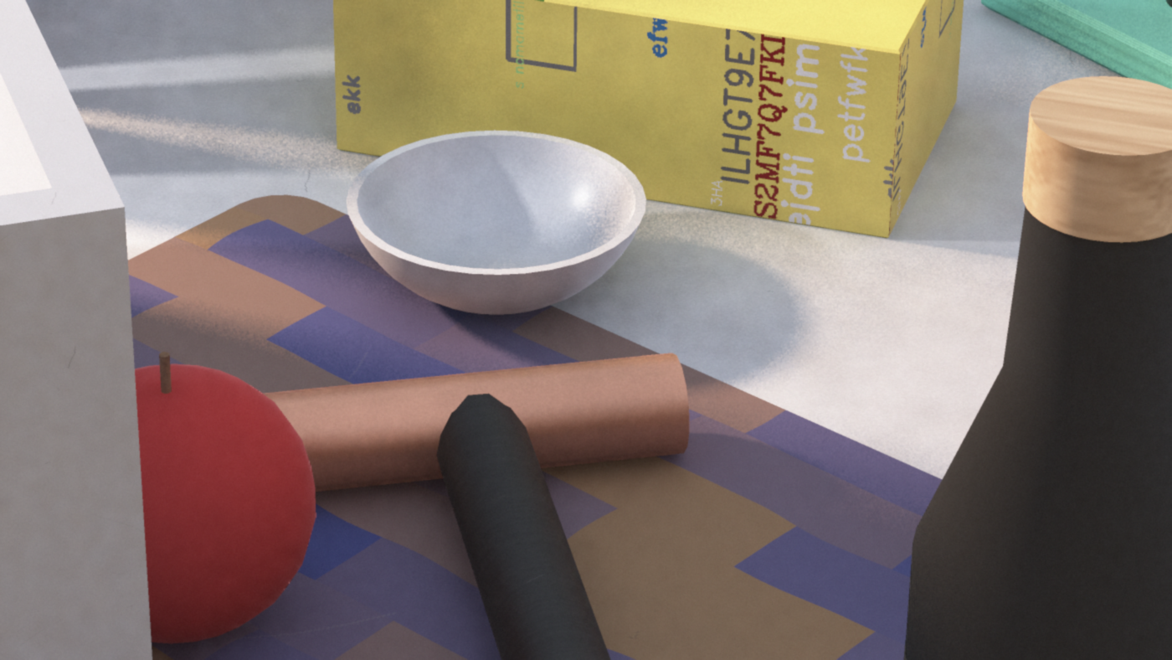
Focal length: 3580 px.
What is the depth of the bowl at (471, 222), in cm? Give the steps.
Physical size ≈ 8.1 cm
Edges: (352, 222), (639, 222)
Size in the image = 639 - 352 = 287 px
Depth = focal length * physical size / size in the image = 3580 * 8.1 / 287 = 101.0 cm
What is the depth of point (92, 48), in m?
1.16
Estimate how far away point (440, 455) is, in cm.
92.5
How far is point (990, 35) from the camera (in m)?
1.18
